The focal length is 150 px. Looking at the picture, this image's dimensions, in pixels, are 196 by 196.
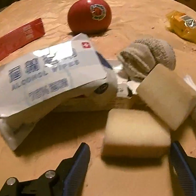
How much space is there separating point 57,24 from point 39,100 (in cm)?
26.8

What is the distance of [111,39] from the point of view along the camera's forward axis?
0.22 metres

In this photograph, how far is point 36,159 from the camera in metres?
0.11

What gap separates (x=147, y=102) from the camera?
0.11m

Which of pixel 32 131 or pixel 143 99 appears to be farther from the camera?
pixel 32 131

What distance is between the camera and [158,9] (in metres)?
0.41

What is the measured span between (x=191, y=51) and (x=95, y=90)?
198mm

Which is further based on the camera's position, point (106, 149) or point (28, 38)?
point (28, 38)

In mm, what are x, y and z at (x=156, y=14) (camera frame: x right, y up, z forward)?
(157, 253, 356)

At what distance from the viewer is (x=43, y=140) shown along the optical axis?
0.12 metres

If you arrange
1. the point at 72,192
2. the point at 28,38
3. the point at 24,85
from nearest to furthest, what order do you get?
the point at 72,192, the point at 24,85, the point at 28,38

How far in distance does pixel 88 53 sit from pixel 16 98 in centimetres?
6.4

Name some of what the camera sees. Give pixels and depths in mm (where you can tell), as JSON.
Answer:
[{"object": "red apple", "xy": [90, 15], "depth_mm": 202}, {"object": "red carton", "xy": [13, 40]}, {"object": "grey sock", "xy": [146, 57], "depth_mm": 133}, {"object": "yellow wrapper", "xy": [188, 26], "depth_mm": 210}]

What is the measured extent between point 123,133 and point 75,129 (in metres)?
0.05

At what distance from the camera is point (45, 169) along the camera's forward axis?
10.4cm

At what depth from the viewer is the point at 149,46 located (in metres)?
0.13

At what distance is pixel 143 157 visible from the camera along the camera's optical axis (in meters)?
0.10

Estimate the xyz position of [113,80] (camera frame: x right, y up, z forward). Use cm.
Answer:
(1.2, 1.4, 11.7)
